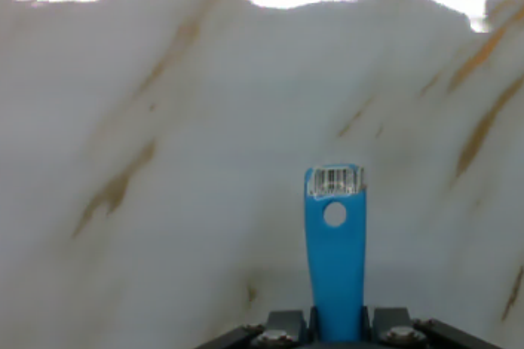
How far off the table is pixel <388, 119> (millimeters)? 0
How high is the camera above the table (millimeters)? 314
